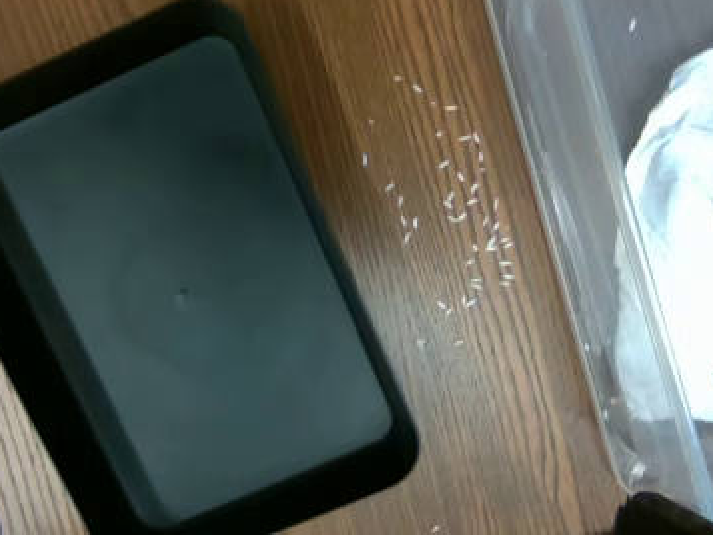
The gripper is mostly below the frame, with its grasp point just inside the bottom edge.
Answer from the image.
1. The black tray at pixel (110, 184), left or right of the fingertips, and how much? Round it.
Left 11 cm
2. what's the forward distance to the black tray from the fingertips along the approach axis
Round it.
28 cm
